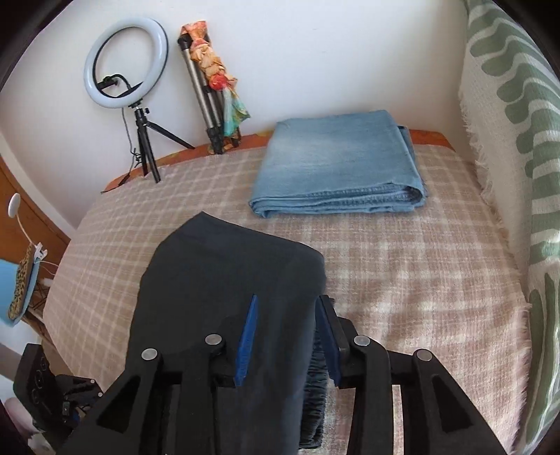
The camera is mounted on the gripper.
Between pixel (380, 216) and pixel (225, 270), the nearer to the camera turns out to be pixel (225, 270).
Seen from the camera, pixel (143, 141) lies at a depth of 41.2 centimeters.
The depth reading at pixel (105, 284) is 30.7 centimeters.
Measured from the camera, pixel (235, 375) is 6.0 centimeters away.
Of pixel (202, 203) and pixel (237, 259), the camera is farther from pixel (202, 203).
